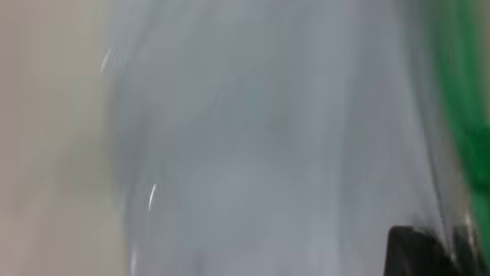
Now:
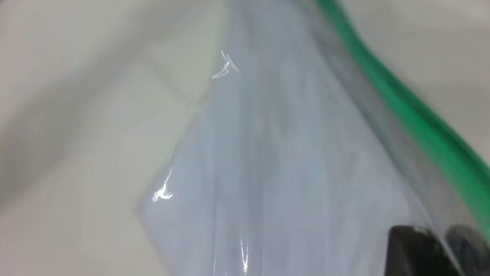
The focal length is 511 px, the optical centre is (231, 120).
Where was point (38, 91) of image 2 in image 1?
out of view
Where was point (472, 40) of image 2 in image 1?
out of view
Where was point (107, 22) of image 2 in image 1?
out of view
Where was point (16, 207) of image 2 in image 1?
out of view
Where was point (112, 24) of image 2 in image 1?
out of view
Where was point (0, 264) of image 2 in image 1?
out of view
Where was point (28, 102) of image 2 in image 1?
out of view
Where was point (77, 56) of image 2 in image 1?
out of view
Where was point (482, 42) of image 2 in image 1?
out of view
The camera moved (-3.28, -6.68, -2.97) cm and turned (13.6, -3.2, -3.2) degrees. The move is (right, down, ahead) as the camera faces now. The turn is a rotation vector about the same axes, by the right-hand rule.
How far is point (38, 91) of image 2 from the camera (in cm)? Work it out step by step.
In image 1: out of view, so can't triangulate
Depth by eye ≈ 54.2 cm
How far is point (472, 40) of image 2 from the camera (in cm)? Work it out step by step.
In image 1: out of view, so can't triangulate
Depth by eye ≈ 30.6 cm
